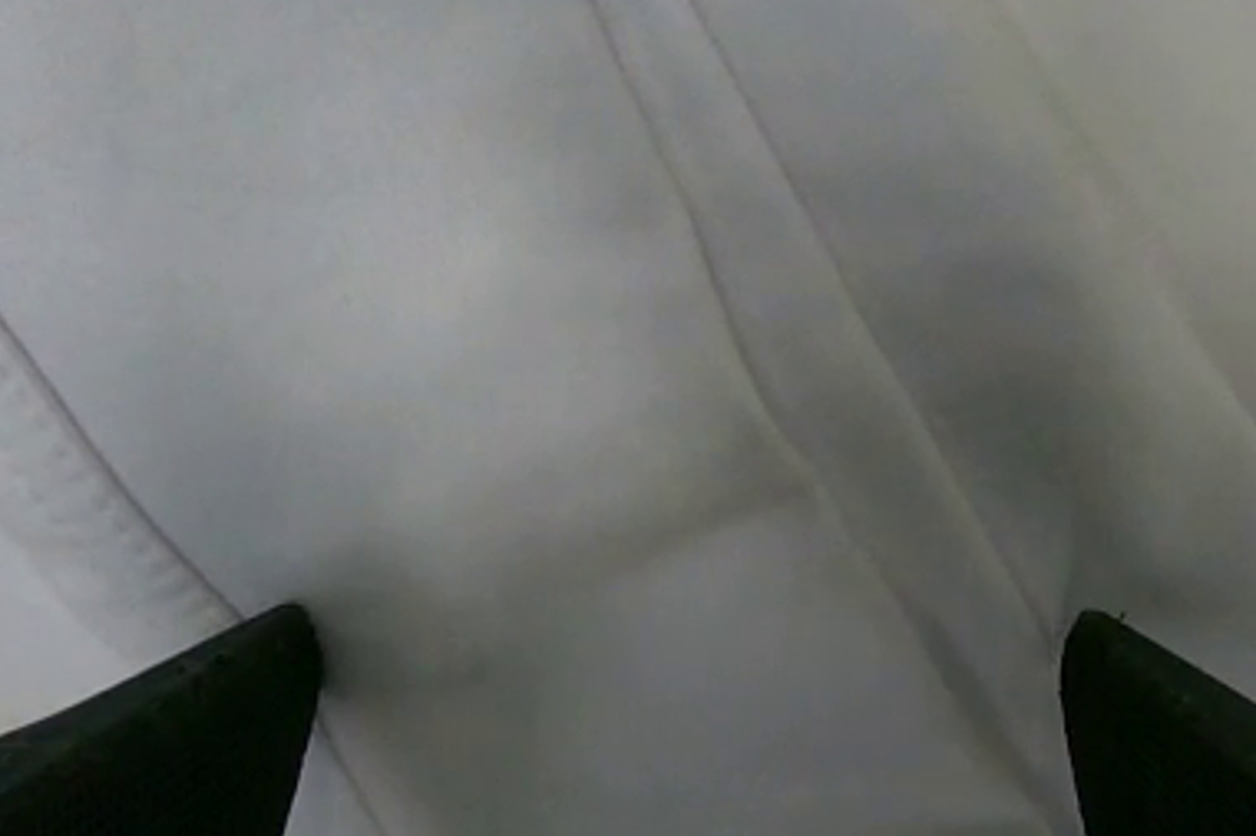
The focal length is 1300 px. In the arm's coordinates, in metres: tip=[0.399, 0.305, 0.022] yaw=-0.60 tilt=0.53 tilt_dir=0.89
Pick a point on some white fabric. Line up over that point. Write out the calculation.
White fabric: at (388, 156)
Where the gripper would land: (685, 636)
Gap right in the picture ≈ -0.029 m
Gap up in the picture ≈ 0.054 m
Picture right, in the arm's axes = (cos(yaw), sin(yaw)) = (cos(-0.60), sin(-0.60)) = (0.825, -0.565)
Picture up, in the arm's axes = (-sin(yaw), cos(yaw)) = (0.565, 0.825)
Move = gap right × picture right + gap up × picture up = -0.029 × (0.825, -0.565) + 0.054 × (0.565, 0.825) = (0.007, 0.061) m
Target = tip + move = (0.399, 0.305) + (0.007, 0.061) = (0.406, 0.366) m
Distance to move = √(0.007² + 0.061²) = 0.061 m
Lined up to begin with (within 0.02 m)? 0.061 ≥ 0.02, so no
